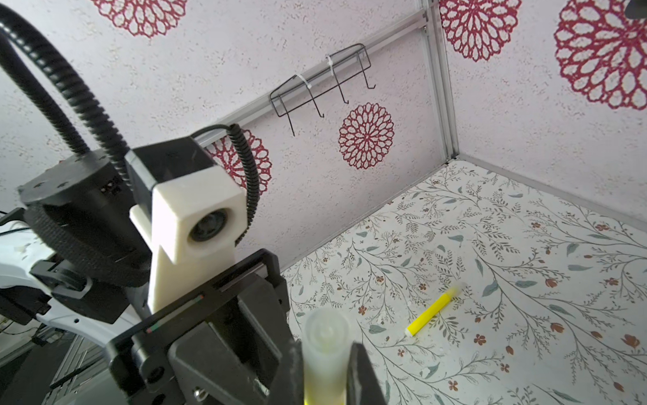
Out of the spot at pixel column 457, row 159 and the spot at pixel column 216, row 214, the one further from the camera is the spot at pixel column 457, row 159.
Out of the spot at pixel column 294, row 271 and the spot at pixel column 493, row 339, the one further from the camera is the spot at pixel column 294, row 271.
Out of the spot at pixel column 183, row 252 and the spot at pixel column 441, row 101, the one further from the camera is the spot at pixel column 441, row 101.
The spot at pixel column 419, row 348 lies at roughly 17.9 inches from the camera.
